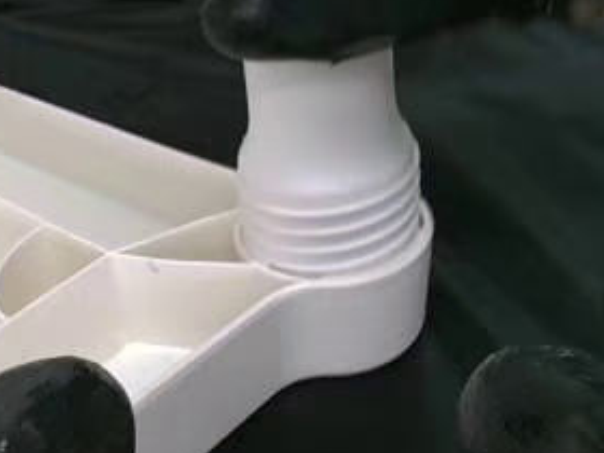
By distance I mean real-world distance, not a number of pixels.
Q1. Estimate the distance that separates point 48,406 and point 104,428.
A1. 0.3 in

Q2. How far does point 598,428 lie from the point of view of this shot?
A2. 2.8 in

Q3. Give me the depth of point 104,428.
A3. 3.1 in

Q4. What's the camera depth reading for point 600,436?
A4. 2.8 in

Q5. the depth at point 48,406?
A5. 2.8 in

